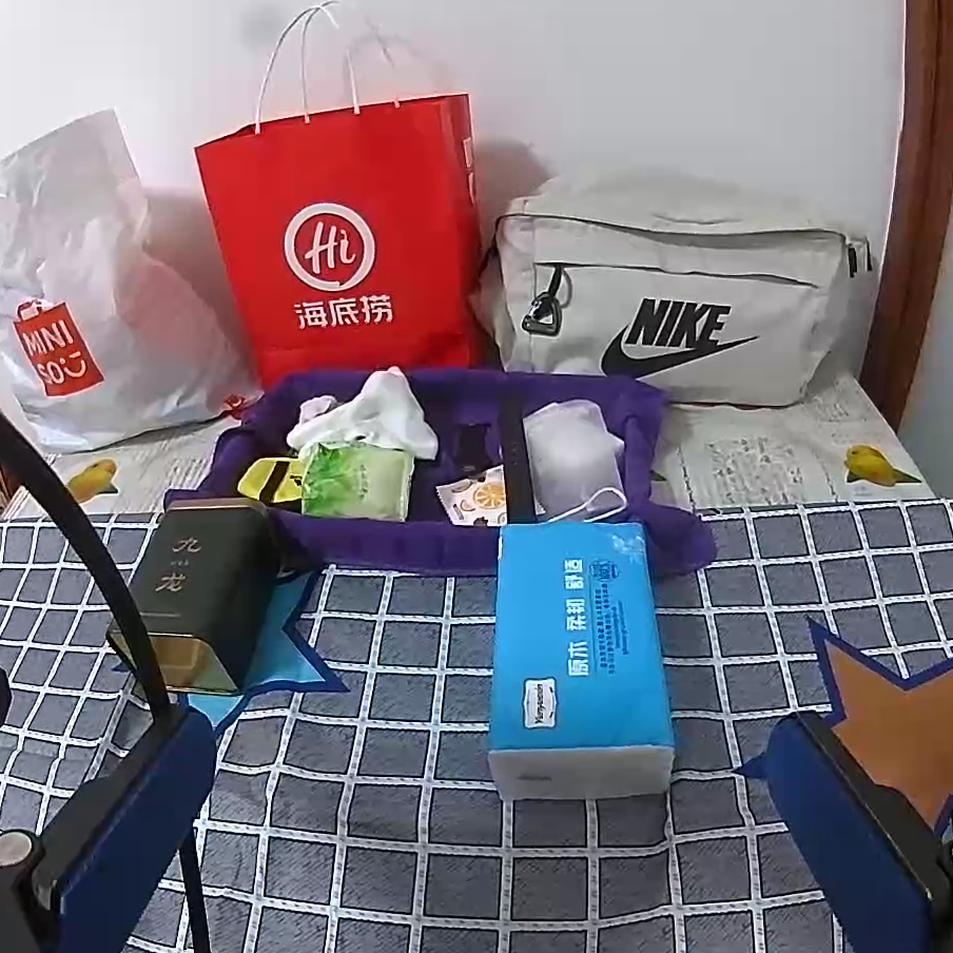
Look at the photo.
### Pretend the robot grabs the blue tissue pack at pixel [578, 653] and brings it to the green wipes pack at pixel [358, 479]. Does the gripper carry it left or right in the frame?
left

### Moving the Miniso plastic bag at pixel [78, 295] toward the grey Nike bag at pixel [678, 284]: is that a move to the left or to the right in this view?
right

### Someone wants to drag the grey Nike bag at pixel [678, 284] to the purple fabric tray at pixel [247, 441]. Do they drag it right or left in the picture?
left

